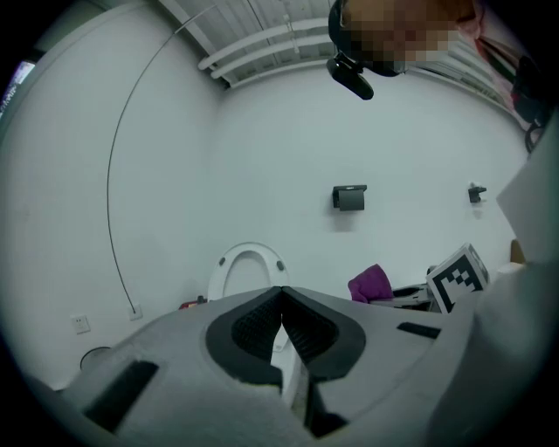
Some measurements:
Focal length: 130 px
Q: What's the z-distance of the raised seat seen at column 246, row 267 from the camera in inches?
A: The depth is 21.0 inches.
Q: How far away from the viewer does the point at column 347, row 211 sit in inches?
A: Approximately 28.5 inches.
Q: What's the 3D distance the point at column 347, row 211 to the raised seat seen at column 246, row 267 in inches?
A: Approximately 24.6 inches.
